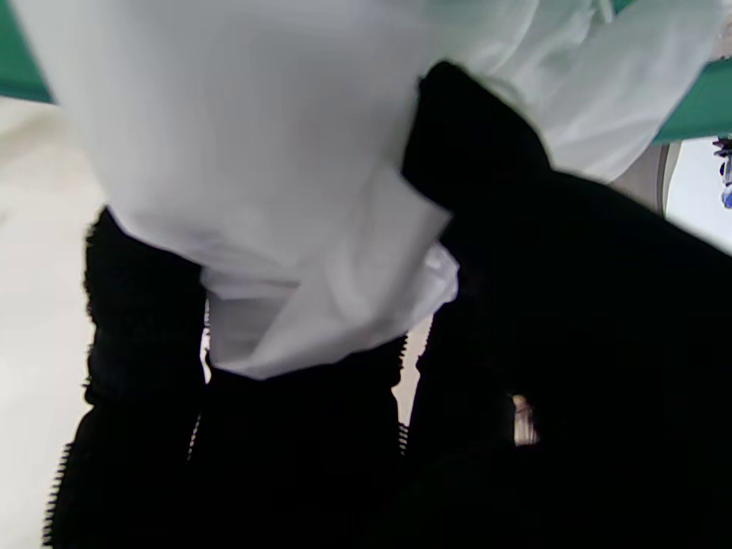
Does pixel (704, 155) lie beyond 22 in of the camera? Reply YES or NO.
YES

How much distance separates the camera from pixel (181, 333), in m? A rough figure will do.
Approx. 0.09 m

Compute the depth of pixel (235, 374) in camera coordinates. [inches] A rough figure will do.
Approx. 4 in

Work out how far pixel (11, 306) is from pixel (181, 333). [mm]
Approx. 288 mm

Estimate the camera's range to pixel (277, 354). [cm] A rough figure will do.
Approx. 10 cm

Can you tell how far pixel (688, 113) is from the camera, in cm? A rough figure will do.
Approx. 15 cm

